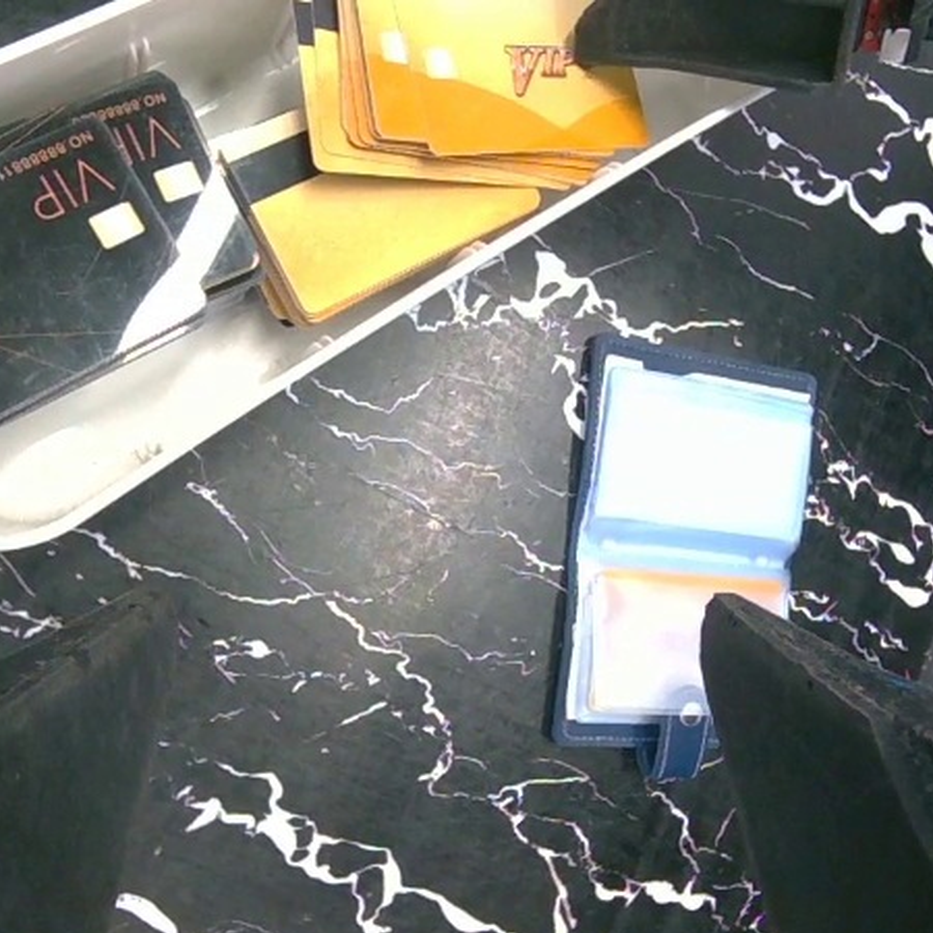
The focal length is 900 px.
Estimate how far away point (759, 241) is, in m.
0.37
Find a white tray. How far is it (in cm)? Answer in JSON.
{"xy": [34, 477], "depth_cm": 27.6}
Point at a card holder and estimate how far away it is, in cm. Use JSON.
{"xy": [699, 419], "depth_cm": 35.0}
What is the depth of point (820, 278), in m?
0.39
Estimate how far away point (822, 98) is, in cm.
38.4
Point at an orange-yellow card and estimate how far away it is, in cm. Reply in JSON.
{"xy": [511, 98], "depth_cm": 26.6}
